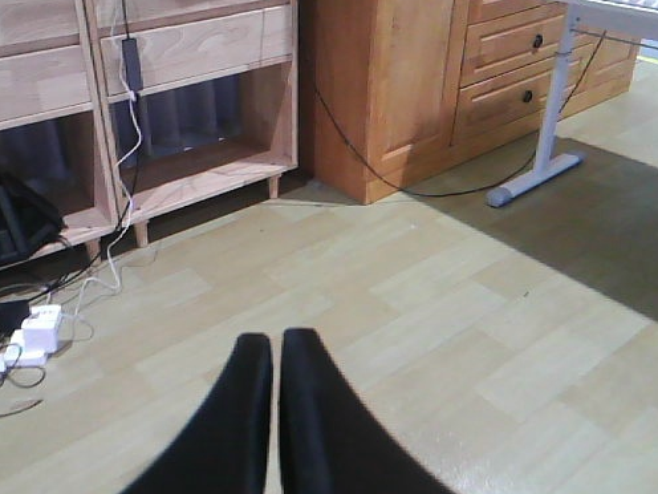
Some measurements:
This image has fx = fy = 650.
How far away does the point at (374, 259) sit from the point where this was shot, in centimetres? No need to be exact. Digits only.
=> 177
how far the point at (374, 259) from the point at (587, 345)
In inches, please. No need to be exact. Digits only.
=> 21
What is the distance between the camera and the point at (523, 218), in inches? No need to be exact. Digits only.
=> 77
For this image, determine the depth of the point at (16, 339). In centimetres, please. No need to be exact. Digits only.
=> 142
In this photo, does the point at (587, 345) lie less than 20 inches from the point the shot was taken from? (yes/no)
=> no
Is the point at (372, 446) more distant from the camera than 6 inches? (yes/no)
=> no
